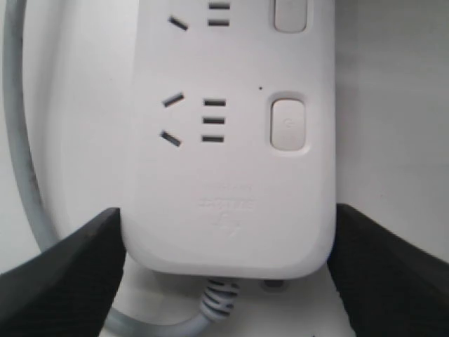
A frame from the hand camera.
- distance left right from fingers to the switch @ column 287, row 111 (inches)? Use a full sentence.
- For the fingers to line up with the switch @ column 287, row 111, the hand should shift 0.8 in right.
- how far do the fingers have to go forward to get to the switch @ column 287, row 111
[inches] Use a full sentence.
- The gripper's remaining advance to be level with the switch @ column 287, row 111 is 0.4 in.
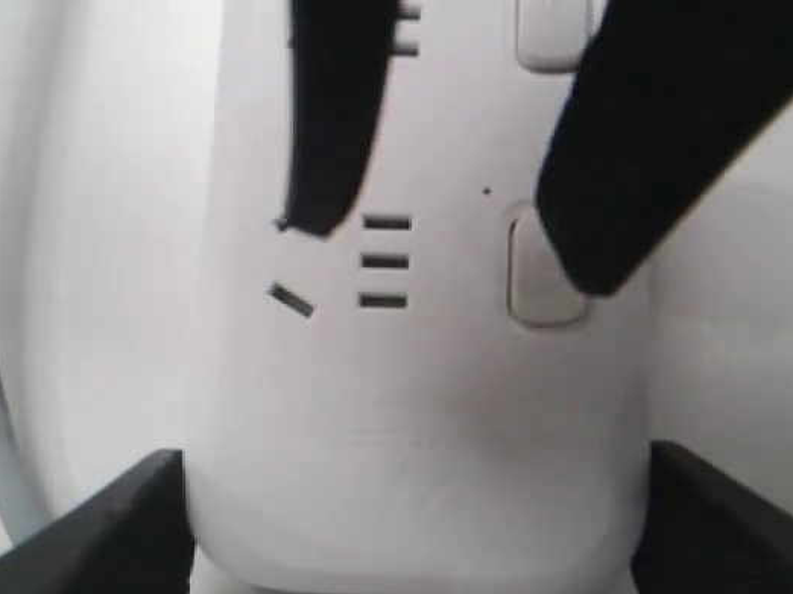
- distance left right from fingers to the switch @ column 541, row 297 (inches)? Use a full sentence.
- For the fingers to line up with the switch @ column 541, row 297, the hand should shift 0.7 in right.
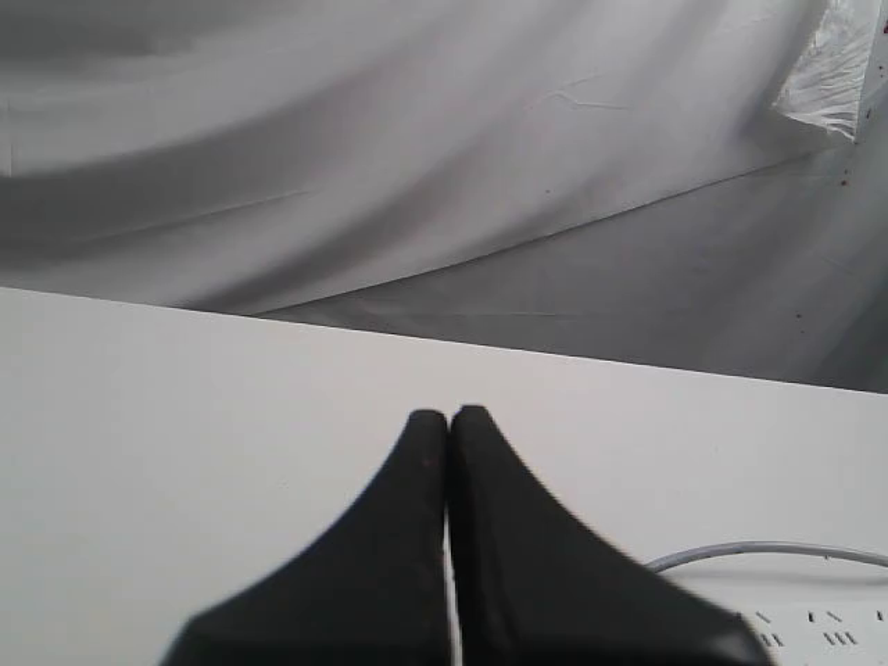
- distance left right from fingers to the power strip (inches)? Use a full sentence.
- For the fingers to line up with the power strip, the hand should shift 8.0 in right.
